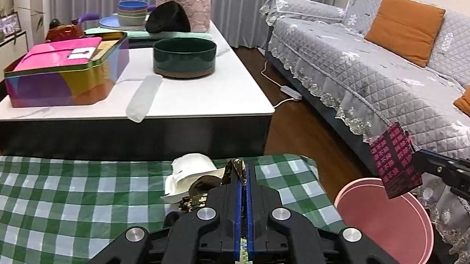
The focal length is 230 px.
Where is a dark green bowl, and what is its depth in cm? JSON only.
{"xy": [185, 57], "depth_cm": 43.6}
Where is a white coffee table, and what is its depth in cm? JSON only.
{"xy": [185, 100], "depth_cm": 38.5}
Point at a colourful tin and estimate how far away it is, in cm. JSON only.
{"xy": [66, 70], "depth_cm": 28.9}
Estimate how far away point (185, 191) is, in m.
0.27
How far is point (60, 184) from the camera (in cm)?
28.6
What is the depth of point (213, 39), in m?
0.79
